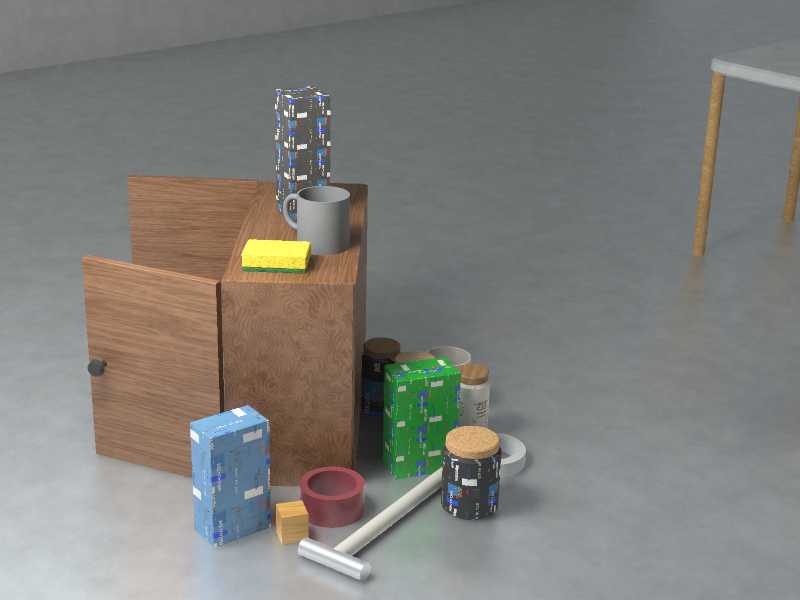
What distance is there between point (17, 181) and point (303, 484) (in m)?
1.81

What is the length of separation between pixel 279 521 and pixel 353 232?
1.652 ft

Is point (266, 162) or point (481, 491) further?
point (266, 162)

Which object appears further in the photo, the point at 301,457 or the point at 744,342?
the point at 744,342

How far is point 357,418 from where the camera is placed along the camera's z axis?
2225 mm

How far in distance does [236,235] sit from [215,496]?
68.3 centimetres

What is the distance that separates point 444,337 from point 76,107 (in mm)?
2027

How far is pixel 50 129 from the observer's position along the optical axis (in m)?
3.98

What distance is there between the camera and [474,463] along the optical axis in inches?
78.62

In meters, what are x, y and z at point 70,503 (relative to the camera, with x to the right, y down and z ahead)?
(-0.506, 0.313, 2.059)

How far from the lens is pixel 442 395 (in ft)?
6.95

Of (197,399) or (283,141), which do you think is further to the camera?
(283,141)

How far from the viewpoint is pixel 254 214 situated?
226.8 centimetres

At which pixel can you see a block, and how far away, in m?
(292,522), 1.955 m

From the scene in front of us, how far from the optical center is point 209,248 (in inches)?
97.97

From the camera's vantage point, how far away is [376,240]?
10.385 feet

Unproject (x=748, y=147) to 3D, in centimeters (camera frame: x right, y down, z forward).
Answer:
(103.4, -45.2, 397.3)

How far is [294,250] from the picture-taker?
6.668 ft
